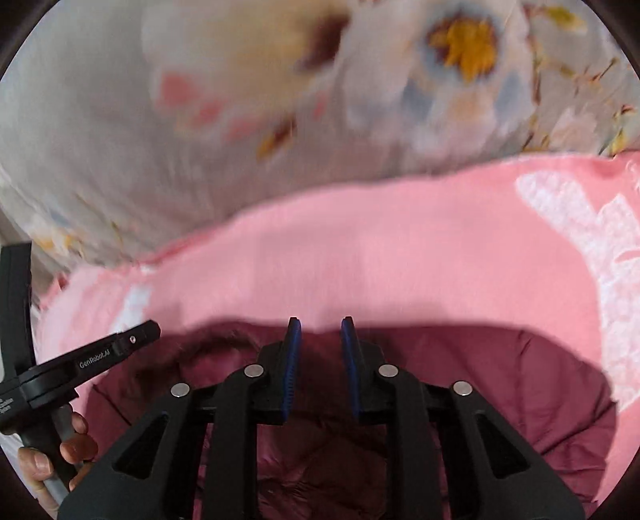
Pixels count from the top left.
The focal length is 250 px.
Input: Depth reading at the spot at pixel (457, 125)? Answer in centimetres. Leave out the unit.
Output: 19.2
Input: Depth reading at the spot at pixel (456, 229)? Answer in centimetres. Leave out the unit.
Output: 18.3
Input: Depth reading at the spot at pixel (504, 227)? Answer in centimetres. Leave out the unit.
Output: 17.0
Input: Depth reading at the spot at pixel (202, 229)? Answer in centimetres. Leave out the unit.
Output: 30.8
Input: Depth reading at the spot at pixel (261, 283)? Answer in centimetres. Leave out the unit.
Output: 20.6
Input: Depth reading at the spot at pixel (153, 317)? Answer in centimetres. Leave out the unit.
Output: 24.4
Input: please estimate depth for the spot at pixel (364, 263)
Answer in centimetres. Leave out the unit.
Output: 18.5
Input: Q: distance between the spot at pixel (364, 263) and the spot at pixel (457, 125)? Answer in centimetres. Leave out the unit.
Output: 17.3
